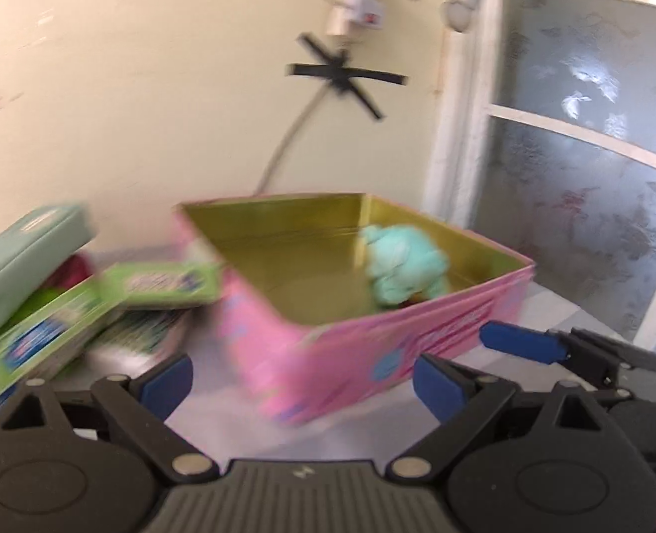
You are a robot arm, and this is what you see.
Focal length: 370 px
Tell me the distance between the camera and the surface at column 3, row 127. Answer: 28.5 cm
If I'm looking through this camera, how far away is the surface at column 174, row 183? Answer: 44.6 cm
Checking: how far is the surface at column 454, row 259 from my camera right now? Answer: 43.6 cm
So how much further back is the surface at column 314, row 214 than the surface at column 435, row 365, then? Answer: 39.8 cm
